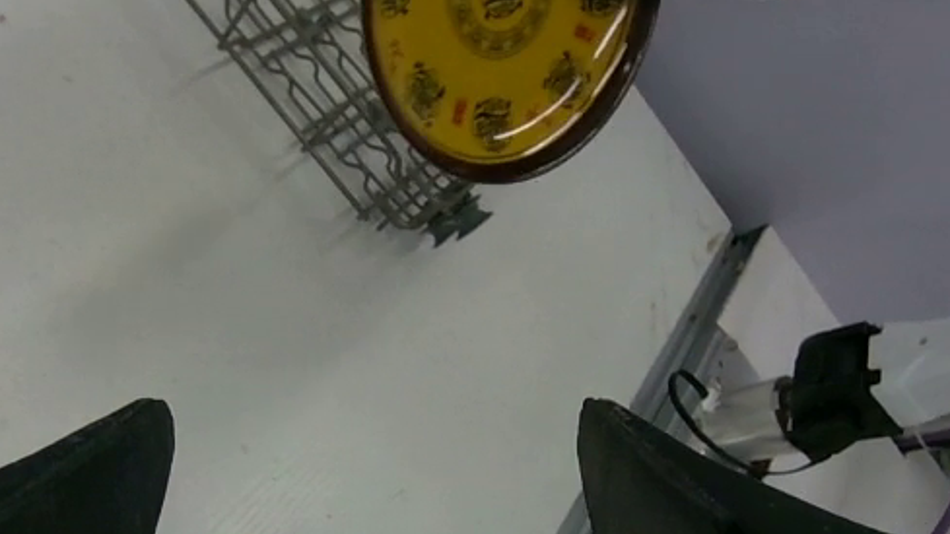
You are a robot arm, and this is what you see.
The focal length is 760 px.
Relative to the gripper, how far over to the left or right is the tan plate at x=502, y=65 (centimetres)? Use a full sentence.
Measured left/right from the fingertips, the tan plate at x=502, y=65 sits 4.7 centimetres to the right.
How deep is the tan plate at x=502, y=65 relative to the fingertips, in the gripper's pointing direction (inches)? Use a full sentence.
Projected onto the approach axis, the distance from the fingertips to the tan plate at x=502, y=65 comes to 7.8 inches.
